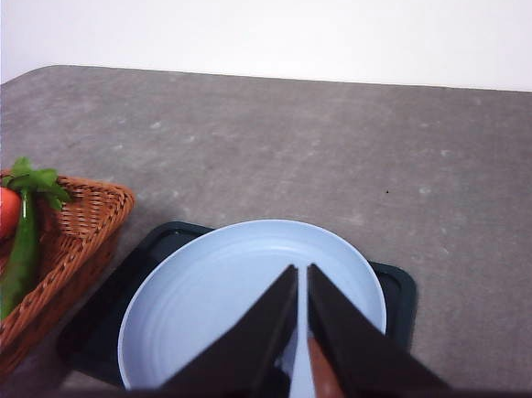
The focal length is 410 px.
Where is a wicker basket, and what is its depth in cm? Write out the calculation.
Location: (66, 260)
Endpoints: (22, 358), (95, 181)
Size in the image = √((95 − 22)² + (358 − 181)²) = 191 px
Actual size ≈ 16.3 cm
Depth = focal length × actual size / size in the image = 410 × 16.3 / 191 = 35.0 cm
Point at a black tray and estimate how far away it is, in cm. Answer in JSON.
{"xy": [88, 340], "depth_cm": 33.6}
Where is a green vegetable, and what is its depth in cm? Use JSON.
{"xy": [25, 180], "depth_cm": 41.0}
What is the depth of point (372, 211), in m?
0.438
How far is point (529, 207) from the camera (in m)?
0.425
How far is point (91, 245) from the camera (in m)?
0.343
